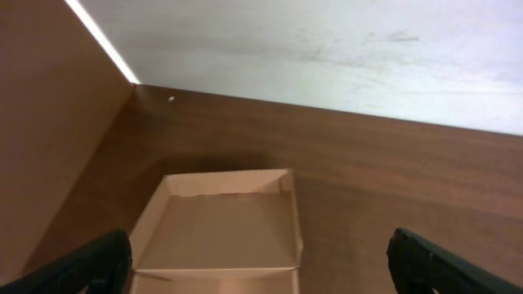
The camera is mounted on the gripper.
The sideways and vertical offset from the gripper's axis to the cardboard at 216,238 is 61 mm left and 193 mm down.
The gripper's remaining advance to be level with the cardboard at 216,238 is 195 mm.
